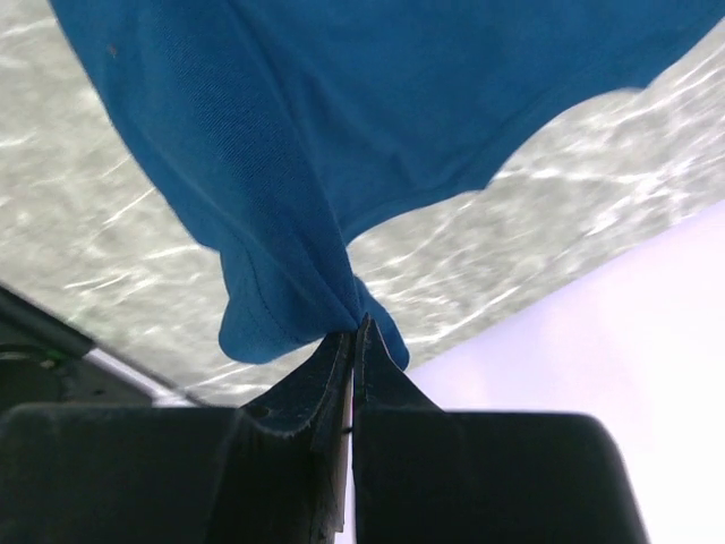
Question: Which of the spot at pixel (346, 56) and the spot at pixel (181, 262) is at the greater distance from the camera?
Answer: The spot at pixel (181, 262)

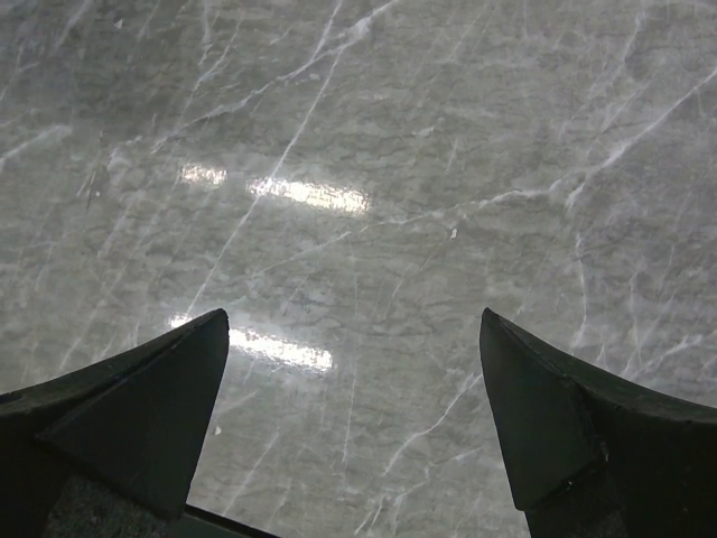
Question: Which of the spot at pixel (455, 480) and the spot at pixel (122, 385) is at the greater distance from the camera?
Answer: The spot at pixel (455, 480)

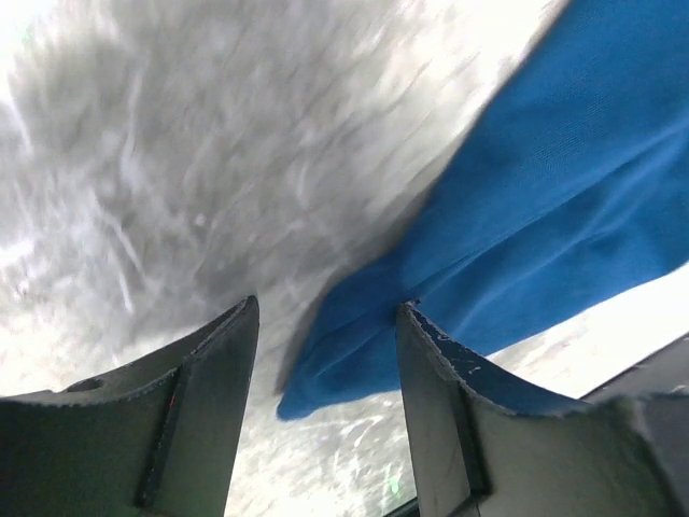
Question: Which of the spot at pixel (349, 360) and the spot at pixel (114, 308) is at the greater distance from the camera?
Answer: The spot at pixel (349, 360)

